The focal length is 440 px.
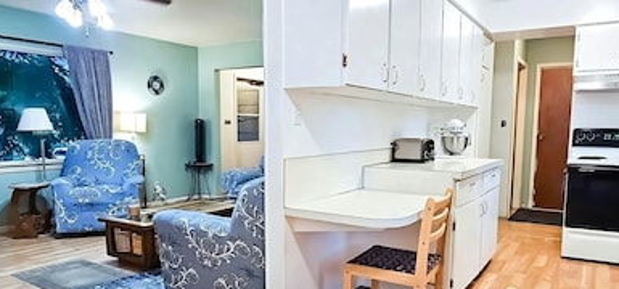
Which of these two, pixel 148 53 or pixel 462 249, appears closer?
pixel 462 249

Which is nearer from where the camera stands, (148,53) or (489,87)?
(489,87)

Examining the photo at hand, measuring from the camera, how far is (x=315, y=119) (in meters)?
2.48

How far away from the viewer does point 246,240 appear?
99.1 inches

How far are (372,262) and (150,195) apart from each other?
4.75 meters

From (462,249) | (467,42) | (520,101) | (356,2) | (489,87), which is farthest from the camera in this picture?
(520,101)

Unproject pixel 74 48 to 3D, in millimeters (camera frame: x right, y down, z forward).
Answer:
(-2797, -1138, 5316)

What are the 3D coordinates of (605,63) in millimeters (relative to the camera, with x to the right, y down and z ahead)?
(2684, -734, 3992)

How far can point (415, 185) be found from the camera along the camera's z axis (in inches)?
109

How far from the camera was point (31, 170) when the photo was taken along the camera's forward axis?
16.6ft

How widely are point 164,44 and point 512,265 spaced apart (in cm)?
529

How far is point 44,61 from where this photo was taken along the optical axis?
5.17 m

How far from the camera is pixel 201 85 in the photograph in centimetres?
692

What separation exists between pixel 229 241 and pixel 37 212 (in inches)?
130

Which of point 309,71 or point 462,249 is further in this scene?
point 462,249

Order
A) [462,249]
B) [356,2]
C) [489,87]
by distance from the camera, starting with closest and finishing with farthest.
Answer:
[356,2]
[462,249]
[489,87]

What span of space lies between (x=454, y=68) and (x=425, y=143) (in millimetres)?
742

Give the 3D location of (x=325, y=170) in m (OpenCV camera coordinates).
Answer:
(0.09, 0.16, 2.56)

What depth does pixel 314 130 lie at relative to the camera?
2.47 meters

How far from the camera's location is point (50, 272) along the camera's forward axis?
3511 mm

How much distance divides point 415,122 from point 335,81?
191 cm

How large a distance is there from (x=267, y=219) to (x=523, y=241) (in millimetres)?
3205

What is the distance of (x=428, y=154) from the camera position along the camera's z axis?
10.9 ft
